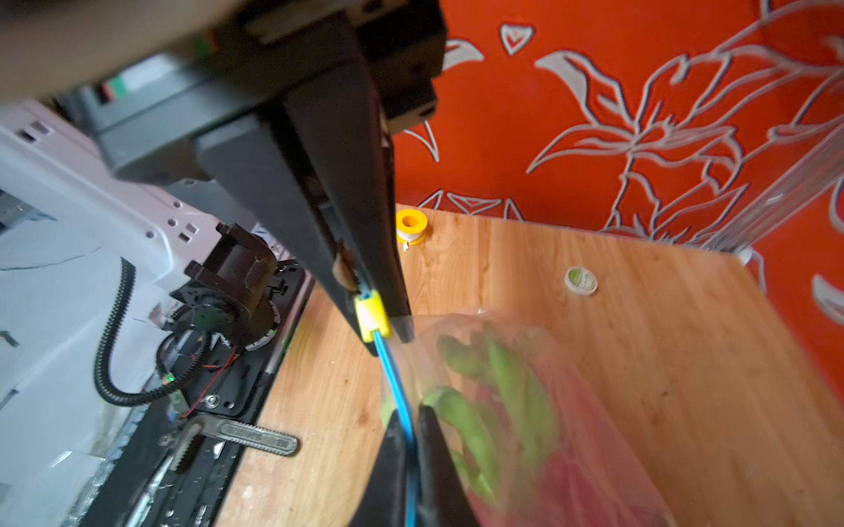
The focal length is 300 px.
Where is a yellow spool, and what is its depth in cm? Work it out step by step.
Pixel: (411, 222)
Endpoints: (411, 209), (411, 244)
Size in the image = 244 - 209 = 35 px
Real size ≈ 6.0 cm
Depth = focal length · real size / size in the image = 300 · 6.0 / 35 = 51.4 cm
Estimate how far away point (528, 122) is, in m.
0.471
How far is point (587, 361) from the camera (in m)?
0.398
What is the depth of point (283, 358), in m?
0.383
